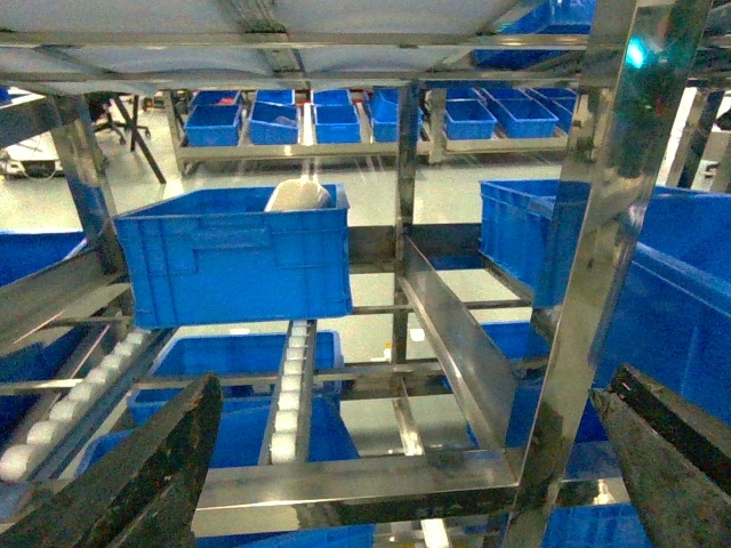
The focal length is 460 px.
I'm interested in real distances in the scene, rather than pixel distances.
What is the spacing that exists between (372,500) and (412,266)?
0.59 meters

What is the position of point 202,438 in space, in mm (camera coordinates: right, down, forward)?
(-34, 29, 89)

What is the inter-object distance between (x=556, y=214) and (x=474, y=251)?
0.81 m

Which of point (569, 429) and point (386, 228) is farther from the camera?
point (386, 228)

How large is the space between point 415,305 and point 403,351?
1.256 feet

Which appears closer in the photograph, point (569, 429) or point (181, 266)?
point (569, 429)

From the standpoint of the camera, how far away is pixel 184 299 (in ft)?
2.13

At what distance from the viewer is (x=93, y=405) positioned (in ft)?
1.69

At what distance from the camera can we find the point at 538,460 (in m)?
0.37

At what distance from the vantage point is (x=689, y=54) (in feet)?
0.75

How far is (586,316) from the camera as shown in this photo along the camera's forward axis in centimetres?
30.0

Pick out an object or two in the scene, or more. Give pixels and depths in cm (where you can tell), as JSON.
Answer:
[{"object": "blue crate", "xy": [229, 258], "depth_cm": 63.2}, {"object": "steel cross beam", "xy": [355, 478]}]

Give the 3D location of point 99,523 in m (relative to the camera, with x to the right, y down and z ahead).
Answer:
(-0.037, 0.032, 0.062)

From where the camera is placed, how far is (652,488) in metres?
0.09

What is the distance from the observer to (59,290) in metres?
0.85

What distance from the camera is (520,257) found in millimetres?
879

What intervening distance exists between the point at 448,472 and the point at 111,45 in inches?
19.00
